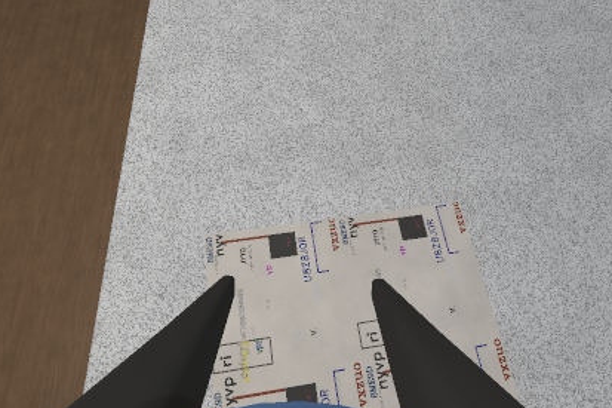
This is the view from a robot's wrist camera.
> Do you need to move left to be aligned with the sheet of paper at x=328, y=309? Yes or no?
no
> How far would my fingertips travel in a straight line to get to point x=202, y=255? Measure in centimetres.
26 cm
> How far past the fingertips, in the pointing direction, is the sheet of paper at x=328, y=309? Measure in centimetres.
20 cm
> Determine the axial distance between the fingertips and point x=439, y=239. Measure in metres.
0.24 m
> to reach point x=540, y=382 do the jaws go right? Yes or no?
yes
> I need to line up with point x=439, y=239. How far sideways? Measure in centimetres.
right 15 cm
